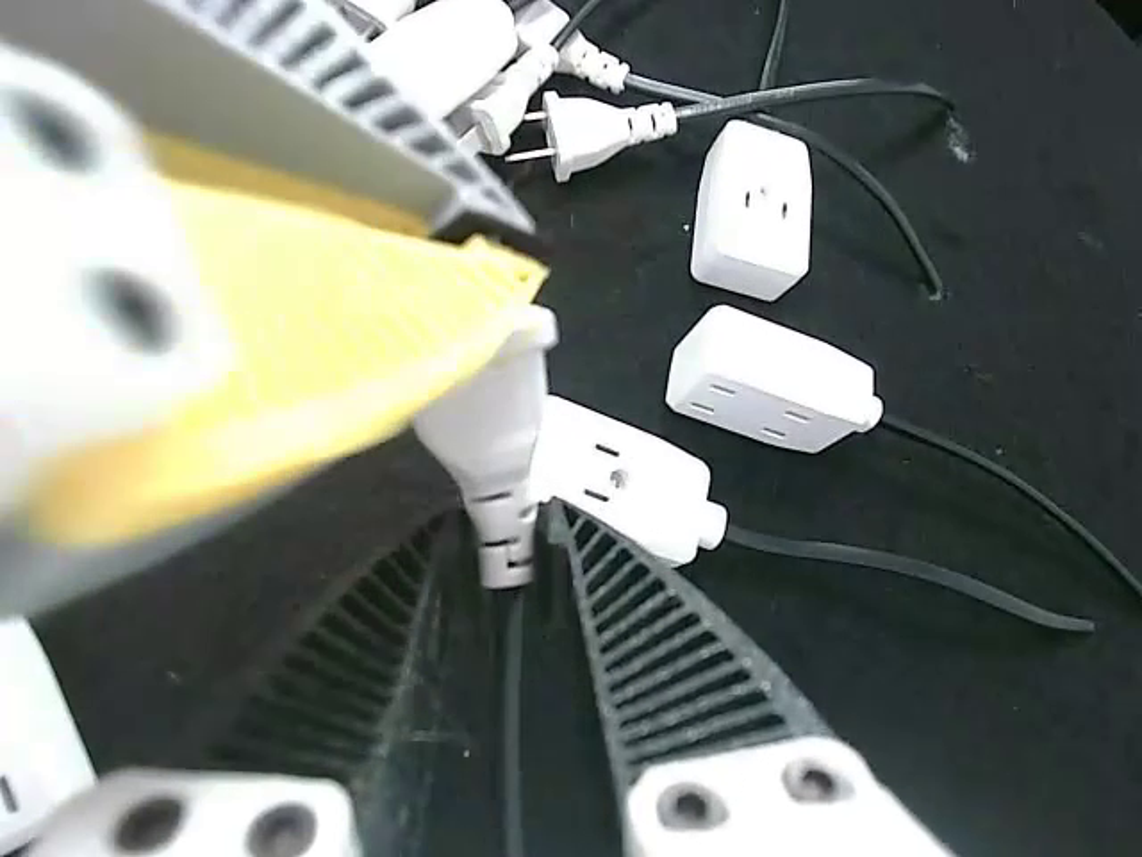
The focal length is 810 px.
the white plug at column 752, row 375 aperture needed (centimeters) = 3
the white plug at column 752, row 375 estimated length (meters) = 0.06
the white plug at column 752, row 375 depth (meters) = 0.21
